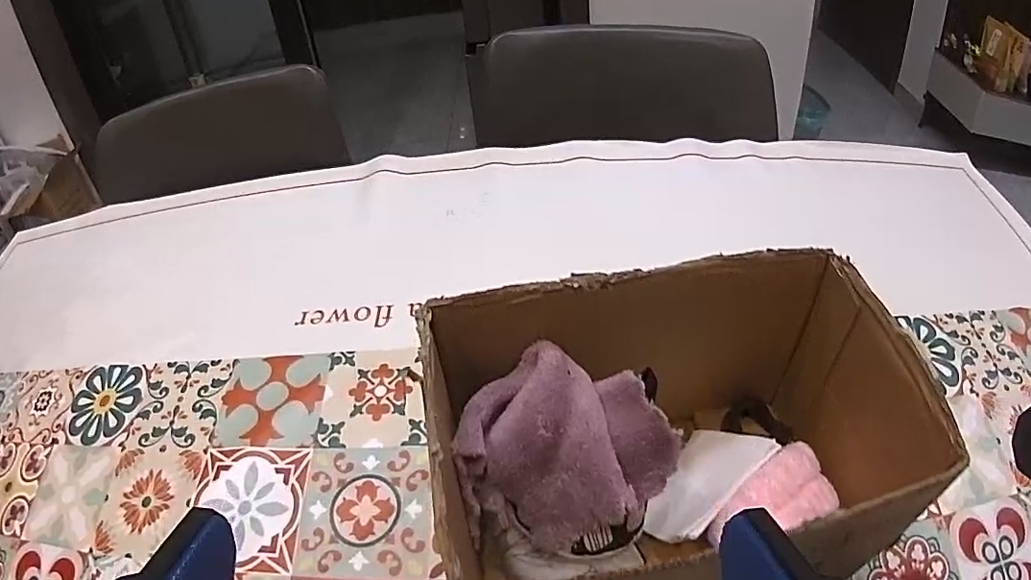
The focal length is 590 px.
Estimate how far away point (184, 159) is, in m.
0.697
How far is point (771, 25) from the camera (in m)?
1.213
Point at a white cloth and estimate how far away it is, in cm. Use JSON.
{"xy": [715, 462], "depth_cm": 33.0}
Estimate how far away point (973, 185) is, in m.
0.561
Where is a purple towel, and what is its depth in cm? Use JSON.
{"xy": [577, 453], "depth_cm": 28.2}
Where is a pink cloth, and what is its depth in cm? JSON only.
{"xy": [790, 483], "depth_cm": 29.0}
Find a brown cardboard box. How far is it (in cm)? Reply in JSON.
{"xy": [796, 331], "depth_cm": 33.3}
